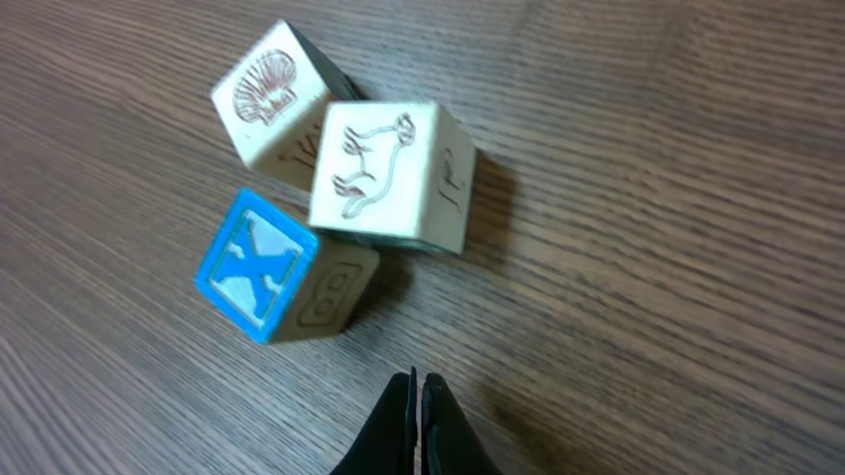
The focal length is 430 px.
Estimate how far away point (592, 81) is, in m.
0.109
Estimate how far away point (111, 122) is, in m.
0.187
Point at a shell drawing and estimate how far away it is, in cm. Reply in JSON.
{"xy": [266, 96], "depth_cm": 11.1}
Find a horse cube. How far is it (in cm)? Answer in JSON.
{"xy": [394, 172], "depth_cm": 9.4}
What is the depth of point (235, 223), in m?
0.108
